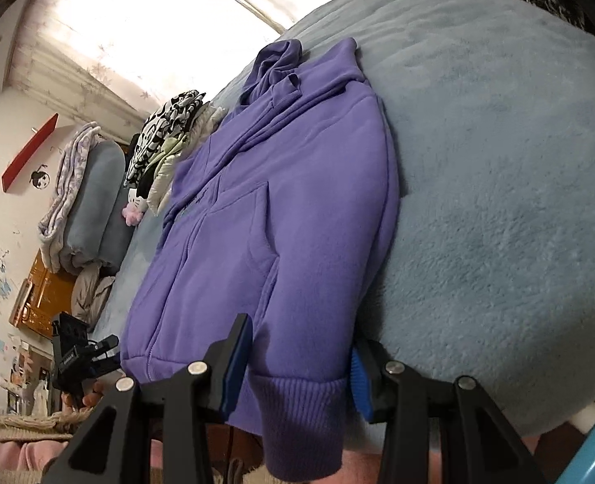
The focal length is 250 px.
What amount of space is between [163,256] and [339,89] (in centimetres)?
37.3

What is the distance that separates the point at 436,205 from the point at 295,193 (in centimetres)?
10.4

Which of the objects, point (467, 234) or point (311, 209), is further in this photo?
point (311, 209)

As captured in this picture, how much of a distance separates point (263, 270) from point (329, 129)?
0.489 ft

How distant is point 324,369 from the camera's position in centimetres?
9.0

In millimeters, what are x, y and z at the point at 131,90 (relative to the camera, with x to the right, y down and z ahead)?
(-1093, -1029, 1175)

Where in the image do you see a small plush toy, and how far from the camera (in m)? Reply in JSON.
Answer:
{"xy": [133, 207], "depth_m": 0.960}

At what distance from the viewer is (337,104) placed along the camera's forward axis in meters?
0.24

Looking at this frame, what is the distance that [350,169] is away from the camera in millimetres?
151

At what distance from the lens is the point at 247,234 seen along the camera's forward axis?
206 millimetres

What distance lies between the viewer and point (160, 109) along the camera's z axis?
691mm

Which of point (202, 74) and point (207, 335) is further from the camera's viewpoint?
point (202, 74)

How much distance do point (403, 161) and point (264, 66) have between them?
0.59 metres

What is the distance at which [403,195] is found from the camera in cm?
13.2

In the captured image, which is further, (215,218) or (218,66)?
(218,66)

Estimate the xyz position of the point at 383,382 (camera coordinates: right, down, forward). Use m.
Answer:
(0.029, 0.046, 0.070)

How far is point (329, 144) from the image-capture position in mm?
200

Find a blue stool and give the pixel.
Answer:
(590,452)

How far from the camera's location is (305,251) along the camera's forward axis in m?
0.12
